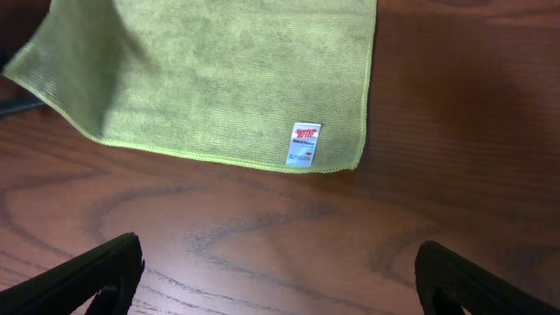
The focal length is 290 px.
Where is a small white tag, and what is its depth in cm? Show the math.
Location: (306, 130)
Edges: (299, 166), (307, 123)
Size in the image = sqrt((307 - 299)**2 + (166 - 123)**2) = 44 px
True size ~ 3.6 cm
Distance from the camera = focal length * true size / size in the image = 290 * 3.6 / 44 = 23.7 cm
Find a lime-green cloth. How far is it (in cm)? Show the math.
Location: (179, 78)
Edges: (23, 86), (367, 86)
Size in the image = 367 - 23 = 344 px
True size ~ 28.1 cm
Distance from the camera = focal length * true size / size in the image = 290 * 28.1 / 344 = 23.7 cm
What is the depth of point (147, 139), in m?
0.24
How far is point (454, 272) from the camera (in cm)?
7.4
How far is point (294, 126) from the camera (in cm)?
23.1
